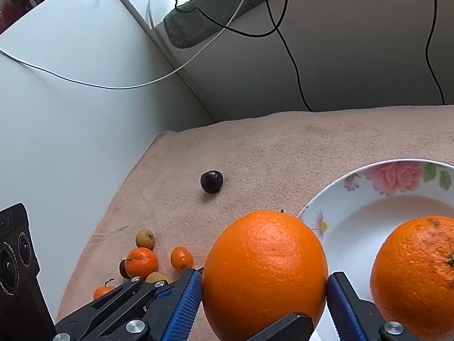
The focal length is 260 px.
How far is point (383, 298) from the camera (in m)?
0.126
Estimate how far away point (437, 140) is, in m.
0.207
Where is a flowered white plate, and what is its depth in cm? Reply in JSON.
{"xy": [355, 213], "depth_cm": 19.3}
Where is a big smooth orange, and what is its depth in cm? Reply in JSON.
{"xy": [265, 269], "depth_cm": 10.8}
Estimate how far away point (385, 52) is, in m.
0.309
